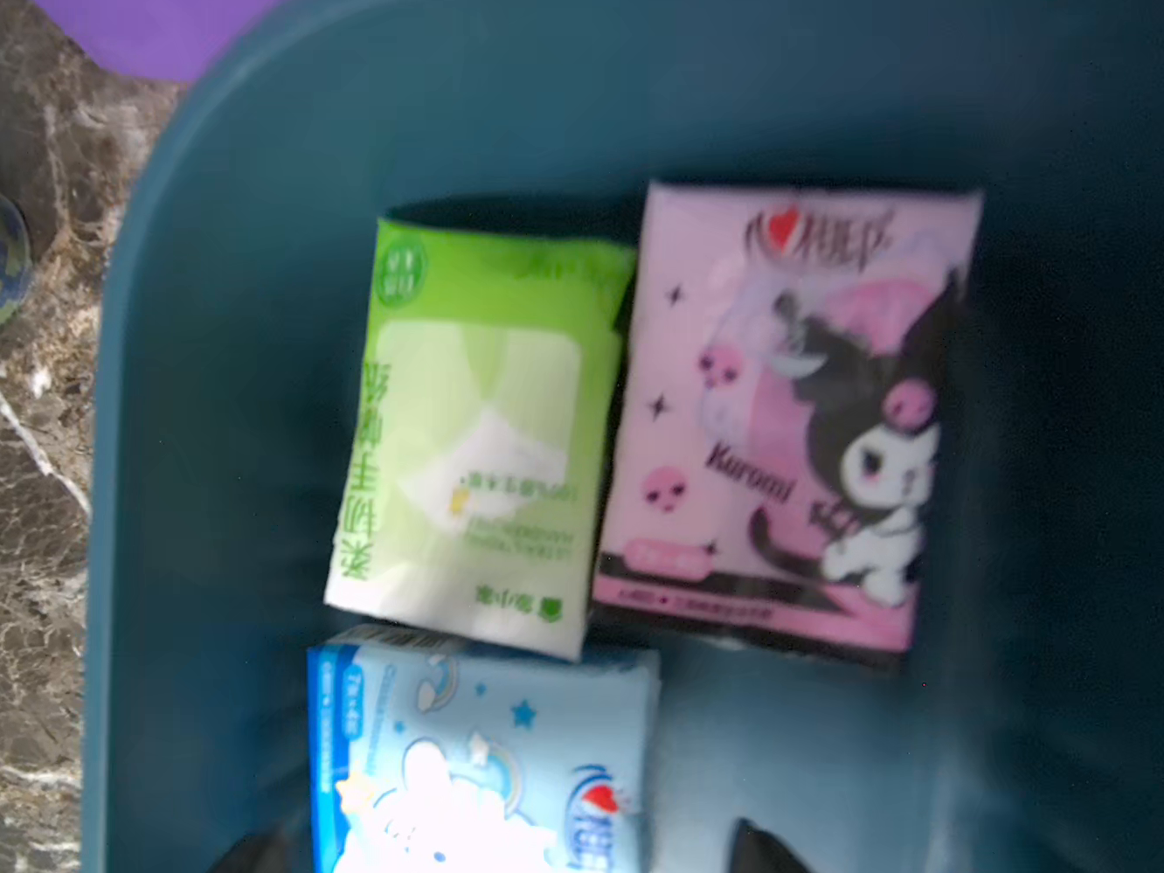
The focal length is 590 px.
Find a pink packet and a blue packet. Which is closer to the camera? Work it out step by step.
Pink packet: pixel (776, 415), depth ≈ 9.4 cm
Blue packet: pixel (488, 732), depth ≈ 11.5 cm
Comparison: 9.4 < 11.5
Answer: pink packet
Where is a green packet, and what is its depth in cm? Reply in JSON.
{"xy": [478, 434], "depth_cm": 10.7}
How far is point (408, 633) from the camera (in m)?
0.13
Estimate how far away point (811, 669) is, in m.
0.12
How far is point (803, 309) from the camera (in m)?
0.09
